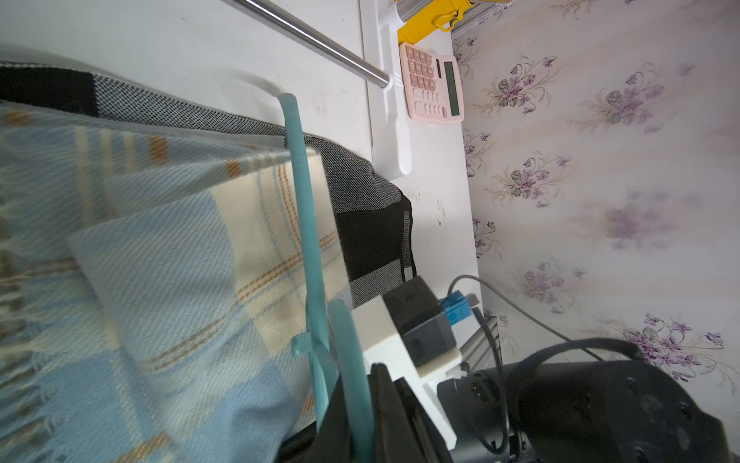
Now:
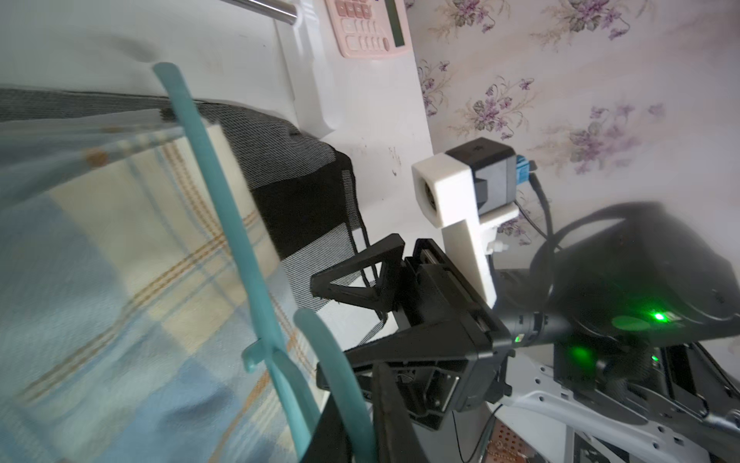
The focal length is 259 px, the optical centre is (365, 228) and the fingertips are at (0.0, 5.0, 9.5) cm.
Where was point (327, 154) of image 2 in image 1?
[395, 195]
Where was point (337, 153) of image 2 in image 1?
[402, 195]
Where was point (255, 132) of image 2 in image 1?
[347, 166]
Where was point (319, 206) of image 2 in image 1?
[382, 239]
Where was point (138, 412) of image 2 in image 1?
[222, 401]
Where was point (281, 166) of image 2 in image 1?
[360, 198]
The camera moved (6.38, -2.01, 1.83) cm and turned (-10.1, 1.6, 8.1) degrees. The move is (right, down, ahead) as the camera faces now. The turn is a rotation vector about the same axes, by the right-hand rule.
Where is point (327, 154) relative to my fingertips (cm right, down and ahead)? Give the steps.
Match in image 1: (395, 195)
Lens distortion: small
With the camera's turn undone = (395, 195) rotated by (10.1, -1.6, -8.1) degrees = (380, 144)
Disparity in x = 380 - 327 = 53 px
Pixels from centre = 380 - 365 = 15 px
Depth = (focal length * move right - pixels from centre * move ahead) / disparity = (259 * 6.38 - 15 * 1.83) / 53 = (1652.42 - 27.45) / 53 = 1624.97 / 53 = 30.7 cm
Right of the camera: about -4.5 cm
Down from the camera: about -8.1 cm
Offset = (right, down, depth) - fingertips = (-4.5, -8.1, 30.7) - (0.0, 5.0, 9.5) = (-4.5, -13.1, 21.2) cm
Between the fingers? no
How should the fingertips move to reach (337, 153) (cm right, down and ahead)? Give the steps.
Match in image 1: (402, 195)
Lens distortion: small
With the camera's turn undone = (402, 195) rotated by (10.1, -1.6, -8.1) degrees = (388, 143)
Disparity in x = 388 - 337 = 51 px
Pixels from centre = 388 - 365 = 23 px
Depth = (focal length * move right - pixels from centre * move ahead) / disparity = (259 * 6.38 - 23 * 1.83) / 51 = (1652.42 - 42.09) / 51 = 1610.33 / 51 = 31.6 cm
Right of the camera: about -3.4 cm
Down from the camera: about -8.5 cm
Offset = (right, down, depth) - fingertips = (-3.4, -8.5, 31.6) - (0.0, 5.0, 9.5) = (-3.4, -13.5, 22.1) cm
Between the fingers? no
